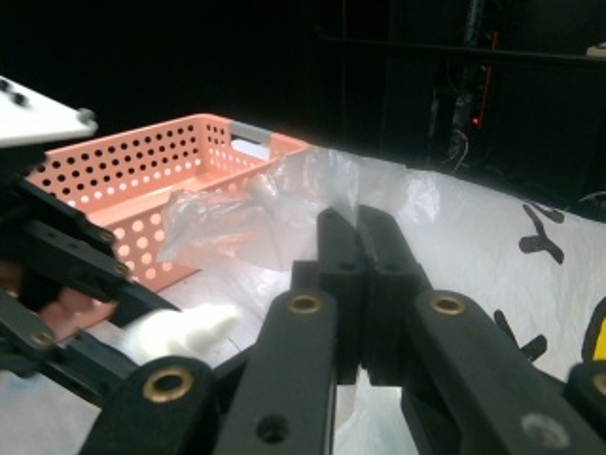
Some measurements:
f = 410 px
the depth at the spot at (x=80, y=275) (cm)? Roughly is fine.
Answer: 19 cm
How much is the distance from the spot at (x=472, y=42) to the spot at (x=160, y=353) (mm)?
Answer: 2107 mm
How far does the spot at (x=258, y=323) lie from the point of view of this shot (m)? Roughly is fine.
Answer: 0.32 m
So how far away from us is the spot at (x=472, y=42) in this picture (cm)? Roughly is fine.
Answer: 187 cm
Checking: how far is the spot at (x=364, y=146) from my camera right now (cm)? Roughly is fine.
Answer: 160 cm
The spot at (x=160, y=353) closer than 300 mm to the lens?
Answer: yes
